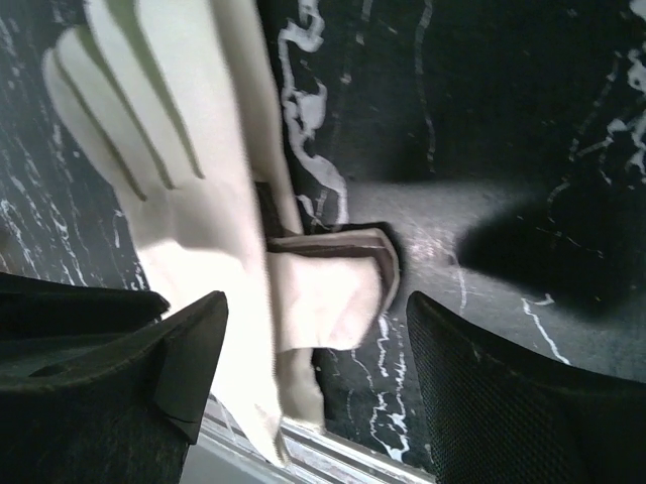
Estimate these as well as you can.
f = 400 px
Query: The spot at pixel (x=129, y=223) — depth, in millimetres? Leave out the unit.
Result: 256
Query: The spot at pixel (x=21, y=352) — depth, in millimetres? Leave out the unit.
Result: 150
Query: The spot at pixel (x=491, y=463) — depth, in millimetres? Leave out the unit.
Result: 76
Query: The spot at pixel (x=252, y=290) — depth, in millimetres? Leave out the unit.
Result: 194
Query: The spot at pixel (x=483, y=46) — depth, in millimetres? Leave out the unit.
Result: 123
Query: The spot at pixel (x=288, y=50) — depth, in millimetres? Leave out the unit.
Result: 164
